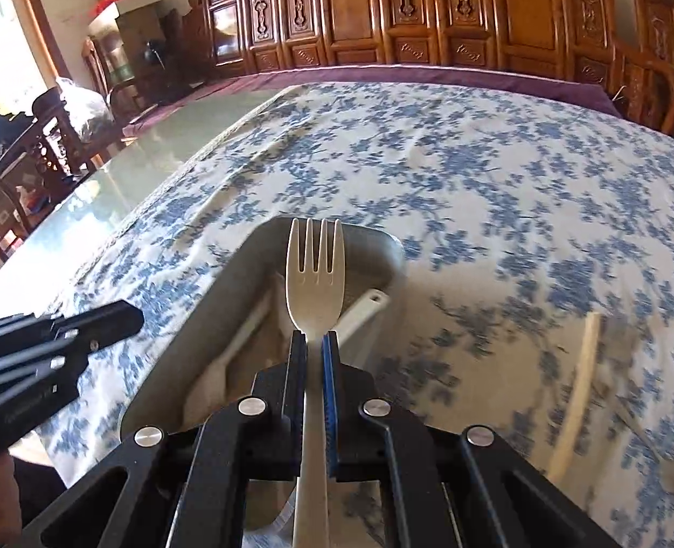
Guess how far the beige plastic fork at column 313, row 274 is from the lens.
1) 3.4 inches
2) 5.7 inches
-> 2
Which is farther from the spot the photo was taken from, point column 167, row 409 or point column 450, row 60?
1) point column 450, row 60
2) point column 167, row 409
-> 1
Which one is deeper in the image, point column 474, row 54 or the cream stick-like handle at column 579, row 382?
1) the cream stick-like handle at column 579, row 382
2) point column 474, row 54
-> 2
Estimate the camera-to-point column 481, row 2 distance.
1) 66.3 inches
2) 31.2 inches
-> 2
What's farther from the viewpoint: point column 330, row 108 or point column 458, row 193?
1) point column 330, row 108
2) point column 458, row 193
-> 1
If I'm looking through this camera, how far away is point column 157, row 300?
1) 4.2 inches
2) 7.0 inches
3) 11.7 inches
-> 3
